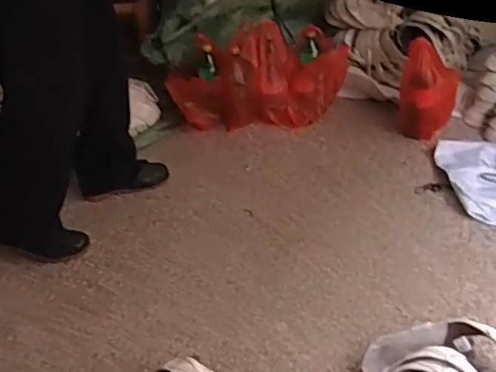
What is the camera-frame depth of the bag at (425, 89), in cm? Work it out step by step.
Edge pixels: (428, 40), (408, 137)
Real size parallel to the image plane ≈ 27.8 cm
Apparent size = √((428 - 408)² + (137 - 40)²) = 99 px
Focal length ≈ 550 px
Depth = focal length × real size / apparent size = 550 × 27.8 / 99 = 154.4 cm
